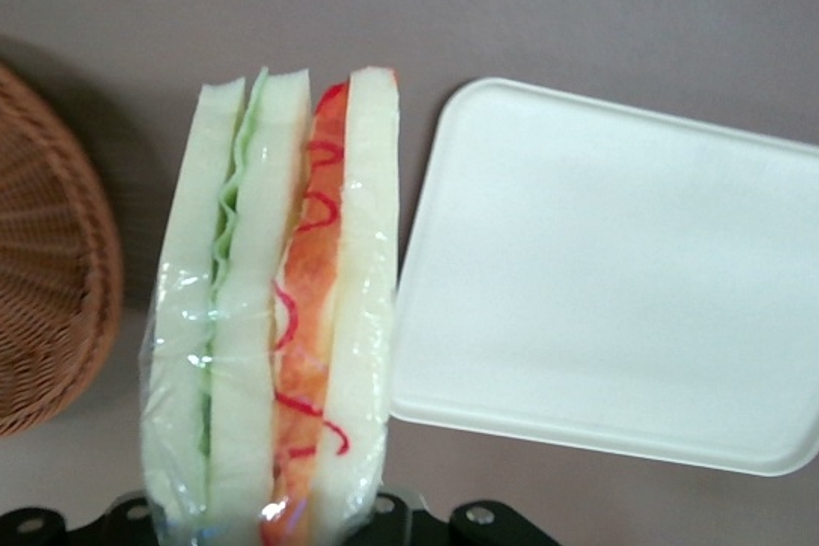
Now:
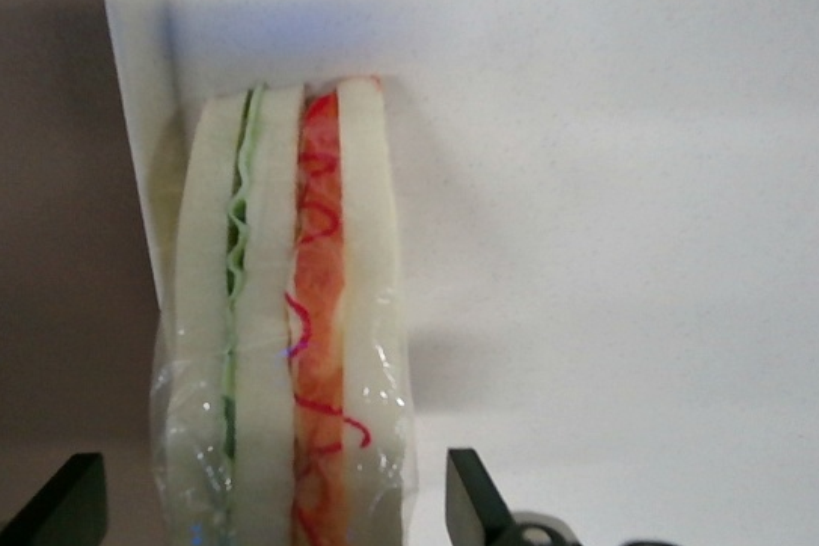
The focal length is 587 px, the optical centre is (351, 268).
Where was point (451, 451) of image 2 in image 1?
on the gripper
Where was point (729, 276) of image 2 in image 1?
[637, 268]
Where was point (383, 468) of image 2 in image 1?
moved
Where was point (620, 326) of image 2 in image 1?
[591, 284]
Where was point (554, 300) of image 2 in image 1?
[567, 266]
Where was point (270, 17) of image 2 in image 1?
[490, 133]
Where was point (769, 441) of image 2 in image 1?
[646, 354]
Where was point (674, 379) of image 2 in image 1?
[610, 314]
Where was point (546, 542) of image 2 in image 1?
on the gripper
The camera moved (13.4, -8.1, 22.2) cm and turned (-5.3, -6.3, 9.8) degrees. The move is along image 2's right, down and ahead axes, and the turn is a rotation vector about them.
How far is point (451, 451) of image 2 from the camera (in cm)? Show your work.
In image 1: it moves with the camera, so can't triangulate
Depth by eye: about 14.4 cm
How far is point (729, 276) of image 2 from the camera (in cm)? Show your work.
In image 1: (637, 268)
Lens distortion: small
Without the rotation = (637, 268) rotated by (5.3, 6.3, -9.8) degrees = (715, 154)
Parallax in y = 154 - 276 = -122 px
Pixels from centre = 154 - 268 = -114 px
Depth = (focal length * move down - pixels from centre * move ahead) / parallax = (587 * (-8.1) - (-114) * 22.2) / (-122) = (-4754.7 - (-2530.8)) / (-122) = -2223.9 / (-122) = 18.2 cm
